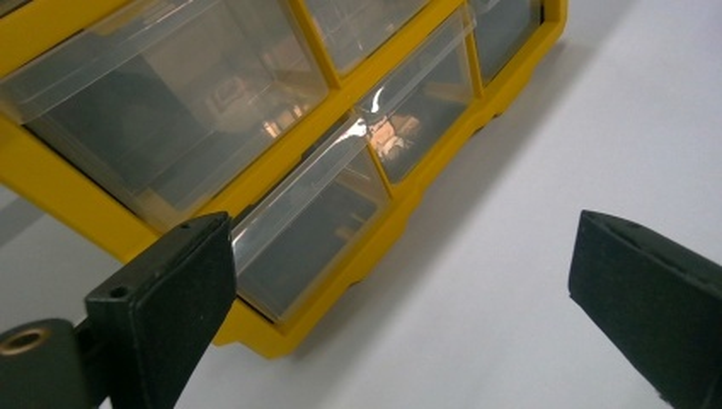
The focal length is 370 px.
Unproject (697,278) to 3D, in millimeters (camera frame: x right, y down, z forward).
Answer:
(56, 12, 61)

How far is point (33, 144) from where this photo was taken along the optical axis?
4.82 inches

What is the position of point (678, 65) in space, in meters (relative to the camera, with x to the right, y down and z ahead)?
(0.250, -0.110, 0.289)

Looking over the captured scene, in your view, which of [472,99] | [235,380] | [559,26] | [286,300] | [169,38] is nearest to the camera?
[169,38]

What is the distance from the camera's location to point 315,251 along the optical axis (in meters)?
0.233

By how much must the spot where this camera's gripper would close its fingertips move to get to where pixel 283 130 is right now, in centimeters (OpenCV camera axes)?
(-5.1, -4.7, 8.2)

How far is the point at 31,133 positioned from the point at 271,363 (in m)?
0.188

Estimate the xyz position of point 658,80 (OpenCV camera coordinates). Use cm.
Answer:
(23.2, -9.7, 28.7)

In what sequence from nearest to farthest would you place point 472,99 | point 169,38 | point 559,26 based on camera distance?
1. point 169,38
2. point 472,99
3. point 559,26

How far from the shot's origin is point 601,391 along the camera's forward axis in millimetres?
177

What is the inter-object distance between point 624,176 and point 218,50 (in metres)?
0.257

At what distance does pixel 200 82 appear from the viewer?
6.29 inches

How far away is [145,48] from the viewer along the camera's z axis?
0.448 feet

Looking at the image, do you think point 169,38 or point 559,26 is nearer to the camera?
point 169,38

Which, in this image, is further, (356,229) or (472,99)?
(472,99)

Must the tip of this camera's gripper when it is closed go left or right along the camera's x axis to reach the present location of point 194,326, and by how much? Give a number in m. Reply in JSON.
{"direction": "left", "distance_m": 0.043}

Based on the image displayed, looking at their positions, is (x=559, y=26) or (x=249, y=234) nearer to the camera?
(x=249, y=234)

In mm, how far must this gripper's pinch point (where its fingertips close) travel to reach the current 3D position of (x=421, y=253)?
155

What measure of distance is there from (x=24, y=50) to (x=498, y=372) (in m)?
0.240

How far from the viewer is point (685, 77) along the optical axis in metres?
0.279

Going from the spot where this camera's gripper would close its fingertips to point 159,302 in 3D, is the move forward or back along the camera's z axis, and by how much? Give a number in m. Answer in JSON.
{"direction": "back", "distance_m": 0.050}

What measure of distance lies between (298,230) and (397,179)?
9.1 centimetres

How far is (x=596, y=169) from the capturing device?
0.256 m

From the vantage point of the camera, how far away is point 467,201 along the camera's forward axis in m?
0.278

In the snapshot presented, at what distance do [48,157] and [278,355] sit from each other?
0.161 metres

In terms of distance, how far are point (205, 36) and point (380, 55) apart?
0.102m

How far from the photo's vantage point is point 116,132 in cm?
14.4
